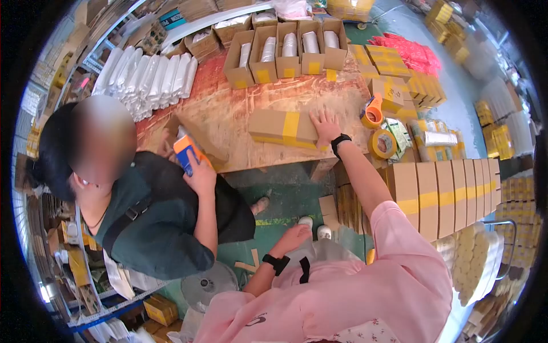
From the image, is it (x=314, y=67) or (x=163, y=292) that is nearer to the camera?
(x=314, y=67)

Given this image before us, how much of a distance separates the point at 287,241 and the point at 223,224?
391mm

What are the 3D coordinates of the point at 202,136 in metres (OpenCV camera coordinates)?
(-0.364, -0.181, 0.755)

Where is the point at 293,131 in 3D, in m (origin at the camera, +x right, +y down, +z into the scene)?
(0.047, -0.151, 0.594)

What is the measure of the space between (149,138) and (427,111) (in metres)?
2.623

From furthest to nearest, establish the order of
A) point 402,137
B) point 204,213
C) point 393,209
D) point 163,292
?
point 163,292 → point 402,137 → point 204,213 → point 393,209

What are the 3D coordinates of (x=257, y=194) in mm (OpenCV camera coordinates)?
(-194, 167, 1482)

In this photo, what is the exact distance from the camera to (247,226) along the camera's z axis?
853 millimetres

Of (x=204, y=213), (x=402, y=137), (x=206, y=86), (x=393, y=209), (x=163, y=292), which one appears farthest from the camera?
(x=163, y=292)

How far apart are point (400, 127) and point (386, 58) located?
29.55 inches

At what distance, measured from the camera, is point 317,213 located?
4.649 feet

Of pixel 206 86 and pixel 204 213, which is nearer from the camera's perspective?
pixel 204 213

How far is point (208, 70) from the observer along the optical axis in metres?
0.831

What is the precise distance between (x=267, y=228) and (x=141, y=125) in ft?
4.130

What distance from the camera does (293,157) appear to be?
0.675m

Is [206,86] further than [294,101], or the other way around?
[206,86]

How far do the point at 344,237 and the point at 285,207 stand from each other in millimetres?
564

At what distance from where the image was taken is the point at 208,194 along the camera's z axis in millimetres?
470

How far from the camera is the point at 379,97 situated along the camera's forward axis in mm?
622

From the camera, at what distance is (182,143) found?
476 millimetres

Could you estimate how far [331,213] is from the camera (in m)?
1.382

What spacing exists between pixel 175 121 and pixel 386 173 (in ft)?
2.792

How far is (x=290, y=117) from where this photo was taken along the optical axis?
59.8 centimetres
